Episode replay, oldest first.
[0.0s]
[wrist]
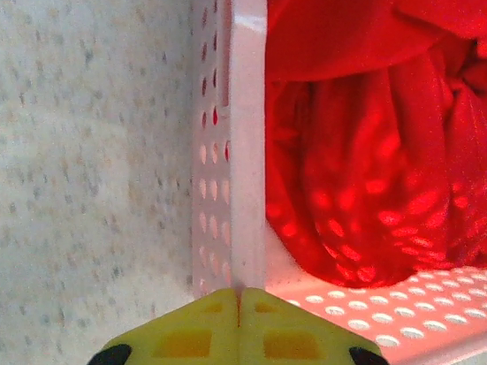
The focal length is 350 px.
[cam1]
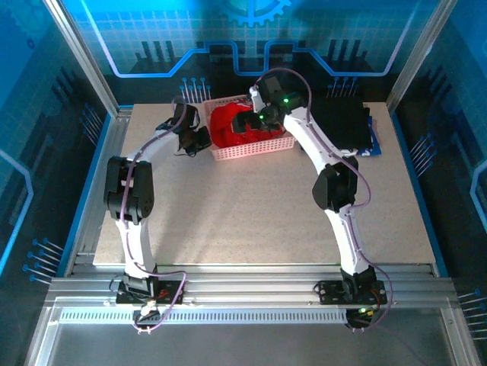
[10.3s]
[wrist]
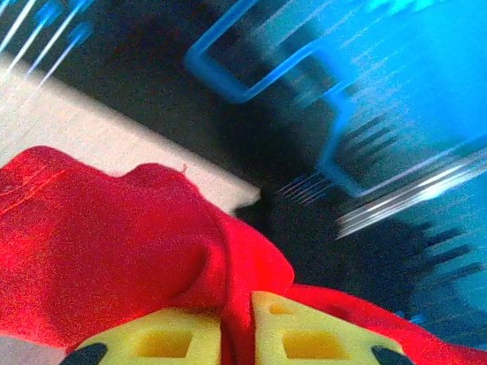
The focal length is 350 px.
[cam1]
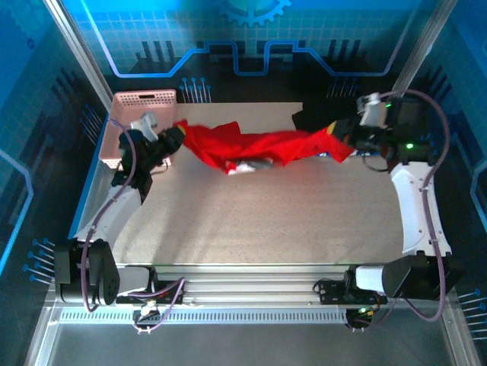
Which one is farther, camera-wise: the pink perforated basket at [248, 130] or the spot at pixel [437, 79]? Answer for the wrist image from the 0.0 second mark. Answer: spot at pixel [437, 79]
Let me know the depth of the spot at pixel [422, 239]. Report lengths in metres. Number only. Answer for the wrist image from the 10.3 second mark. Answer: 0.826
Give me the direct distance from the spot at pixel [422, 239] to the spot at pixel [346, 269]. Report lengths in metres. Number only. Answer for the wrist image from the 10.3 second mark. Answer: 0.248
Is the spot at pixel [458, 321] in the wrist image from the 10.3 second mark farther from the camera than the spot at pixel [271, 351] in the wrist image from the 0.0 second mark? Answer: yes
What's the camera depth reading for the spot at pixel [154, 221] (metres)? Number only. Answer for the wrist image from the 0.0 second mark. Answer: 0.162
